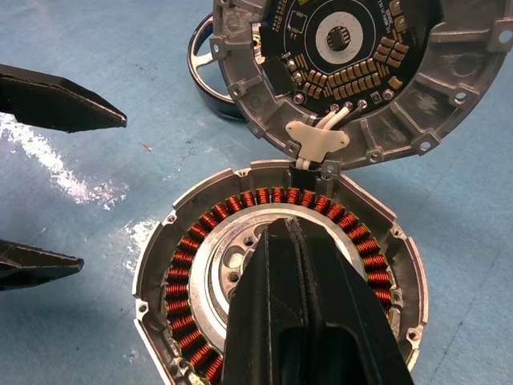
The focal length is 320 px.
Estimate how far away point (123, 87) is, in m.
0.24
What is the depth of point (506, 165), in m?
0.17
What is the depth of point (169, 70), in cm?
24.4
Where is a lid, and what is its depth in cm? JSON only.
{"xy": [401, 68], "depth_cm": 10.5}
